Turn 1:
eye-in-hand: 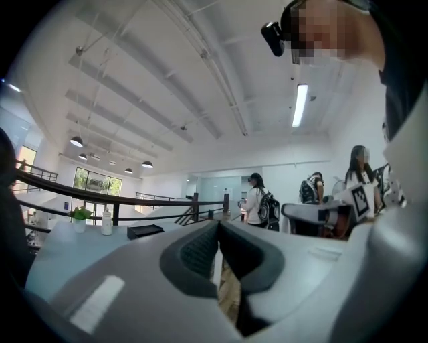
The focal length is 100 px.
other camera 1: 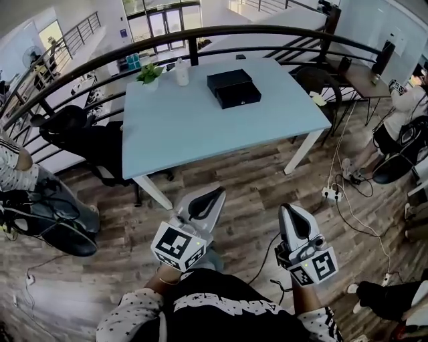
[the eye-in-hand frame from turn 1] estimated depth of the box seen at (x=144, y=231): 1.9 ft
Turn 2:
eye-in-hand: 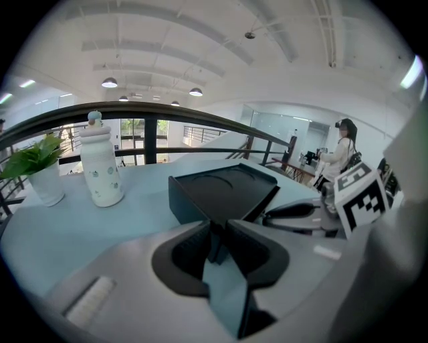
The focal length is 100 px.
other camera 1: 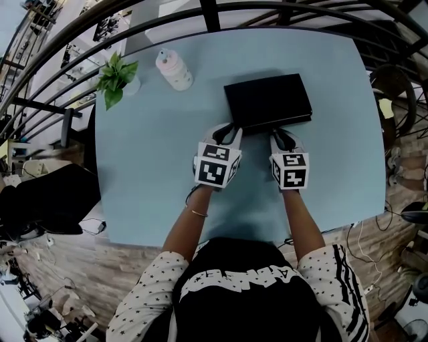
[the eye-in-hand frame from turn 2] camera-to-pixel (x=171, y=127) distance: 22.3 ft
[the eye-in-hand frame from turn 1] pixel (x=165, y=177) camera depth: 17.3 ft
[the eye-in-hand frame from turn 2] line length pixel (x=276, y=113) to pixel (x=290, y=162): 13.7 ft
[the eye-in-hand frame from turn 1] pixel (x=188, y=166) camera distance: 15.4 ft
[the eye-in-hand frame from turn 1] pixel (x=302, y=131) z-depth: 9.1 ft
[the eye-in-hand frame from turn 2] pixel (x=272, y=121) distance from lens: 13.9 ft
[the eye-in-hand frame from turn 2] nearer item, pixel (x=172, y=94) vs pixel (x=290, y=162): Pixel (x=290, y=162)
